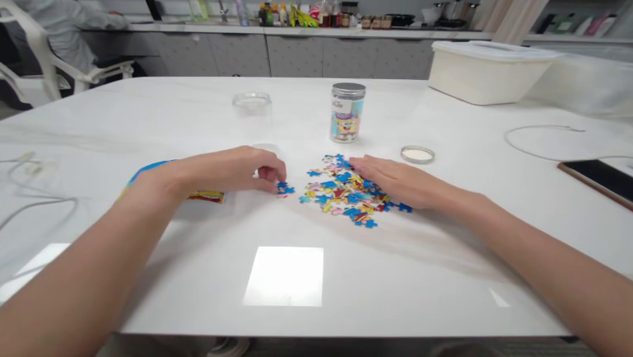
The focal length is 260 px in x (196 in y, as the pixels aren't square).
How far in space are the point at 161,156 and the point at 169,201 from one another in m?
0.24

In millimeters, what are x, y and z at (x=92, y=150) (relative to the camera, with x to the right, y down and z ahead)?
(-374, -63, 442)

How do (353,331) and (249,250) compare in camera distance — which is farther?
(249,250)

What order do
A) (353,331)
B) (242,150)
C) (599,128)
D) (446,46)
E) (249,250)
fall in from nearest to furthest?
(353,331) < (249,250) < (242,150) < (599,128) < (446,46)

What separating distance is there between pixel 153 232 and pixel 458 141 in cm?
48.5

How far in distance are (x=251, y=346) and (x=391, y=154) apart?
0.81m

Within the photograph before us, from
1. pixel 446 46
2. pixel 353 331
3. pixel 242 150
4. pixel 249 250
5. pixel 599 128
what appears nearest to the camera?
pixel 353 331

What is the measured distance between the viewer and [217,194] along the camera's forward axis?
318mm

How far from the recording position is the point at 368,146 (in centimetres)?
44.6

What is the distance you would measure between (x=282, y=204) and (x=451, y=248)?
0.20 meters

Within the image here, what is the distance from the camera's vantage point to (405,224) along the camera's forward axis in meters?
0.29

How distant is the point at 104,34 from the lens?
171.7 cm

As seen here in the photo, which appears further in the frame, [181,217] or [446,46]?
[446,46]

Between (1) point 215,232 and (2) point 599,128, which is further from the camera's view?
(2) point 599,128

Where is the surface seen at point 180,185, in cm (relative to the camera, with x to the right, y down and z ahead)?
(-12.2, 0.8, 23.8)

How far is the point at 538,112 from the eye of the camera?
1.931ft

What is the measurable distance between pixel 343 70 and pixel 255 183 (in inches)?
77.93

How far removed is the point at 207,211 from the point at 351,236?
177 mm

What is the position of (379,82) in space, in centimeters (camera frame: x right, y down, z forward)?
(20.2, -40.2, 78.4)

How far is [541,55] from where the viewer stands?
1.684 feet

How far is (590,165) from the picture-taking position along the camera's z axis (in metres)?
0.39

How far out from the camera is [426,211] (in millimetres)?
313

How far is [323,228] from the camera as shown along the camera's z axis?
292 millimetres
